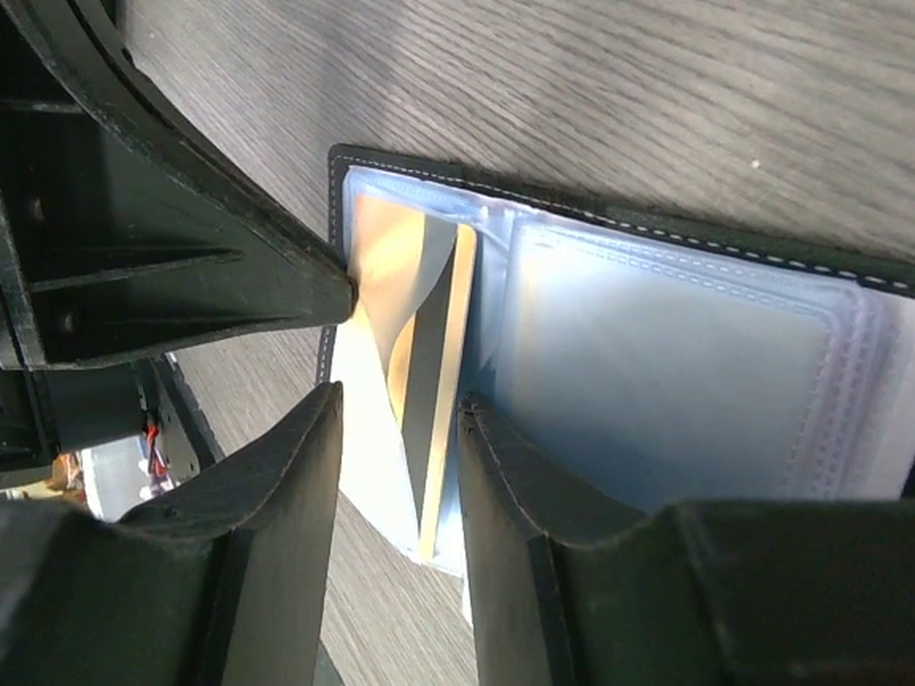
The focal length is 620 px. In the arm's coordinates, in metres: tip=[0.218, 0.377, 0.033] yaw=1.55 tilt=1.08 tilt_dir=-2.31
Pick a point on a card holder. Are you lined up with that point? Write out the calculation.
Card holder: pixel (680, 364)
Going straight down, the gripper lands at: (412, 396)
Gap right in the image ≈ 0.067 m
Gap up in the image ≈ 0.026 m
Image right, in the arm's axes = (cos(yaw), sin(yaw)) = (cos(1.55), sin(1.55)) = (0.021, 1.000)
Image up, in the arm's axes = (-sin(yaw), cos(yaw)) = (-1.000, 0.021)
Move = gap right × image right + gap up × image up = 0.067 × (0.021, 1.000) + 0.026 × (-1.000, 0.021) = (-0.025, 0.068) m
New position = tip + move = (0.218, 0.377) + (-0.025, 0.068) = (0.193, 0.445) m
Length of the move = √((-0.025)² + 0.068²) = 0.072 m
Lined up (within 0.02 m)? 0.072 ≥ 0.02, so no
